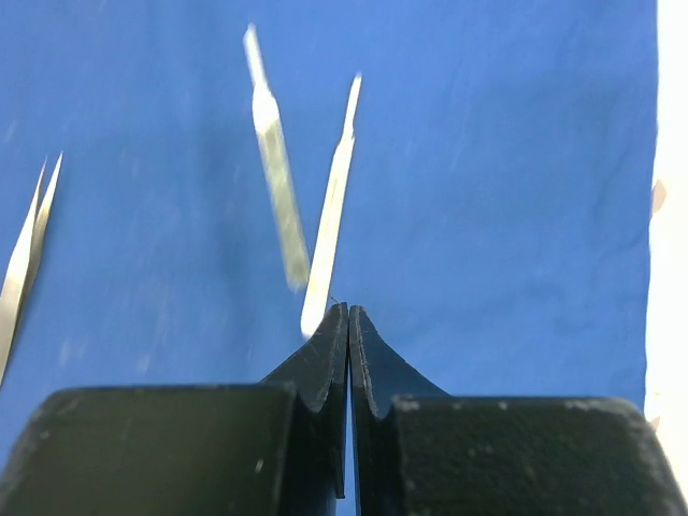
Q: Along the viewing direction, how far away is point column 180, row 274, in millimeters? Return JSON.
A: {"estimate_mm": 218}
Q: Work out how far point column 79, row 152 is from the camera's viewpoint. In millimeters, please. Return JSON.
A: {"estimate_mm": 197}
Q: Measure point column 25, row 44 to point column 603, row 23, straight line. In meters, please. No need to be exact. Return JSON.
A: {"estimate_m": 0.28}
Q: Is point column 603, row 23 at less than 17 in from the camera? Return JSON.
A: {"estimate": true}
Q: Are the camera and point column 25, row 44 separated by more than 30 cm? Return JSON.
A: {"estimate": false}
